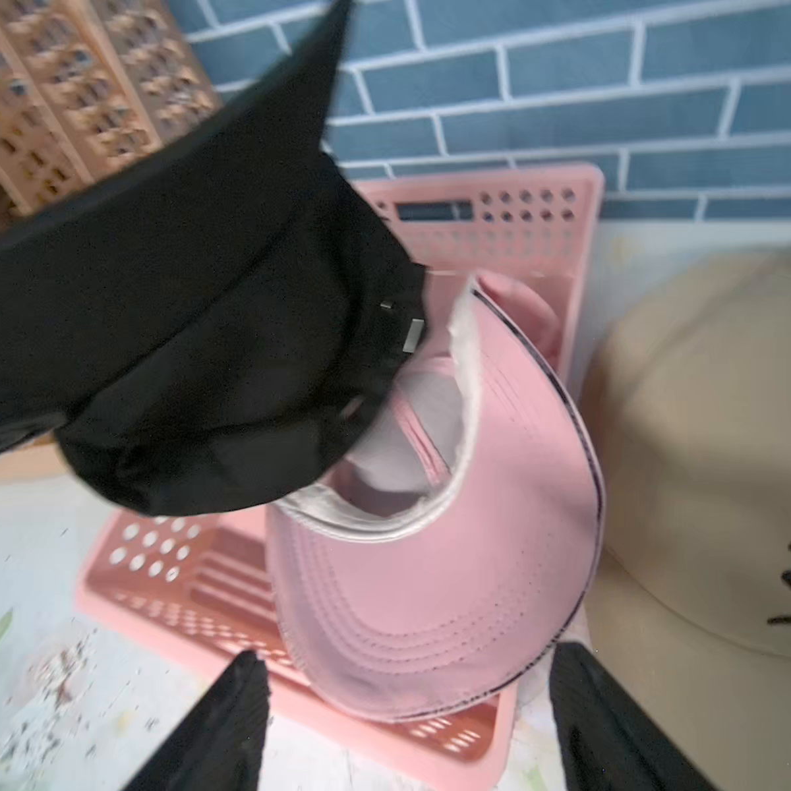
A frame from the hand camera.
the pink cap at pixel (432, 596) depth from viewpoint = 8.0 inches
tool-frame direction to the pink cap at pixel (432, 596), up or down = down
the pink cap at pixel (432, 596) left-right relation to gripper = right
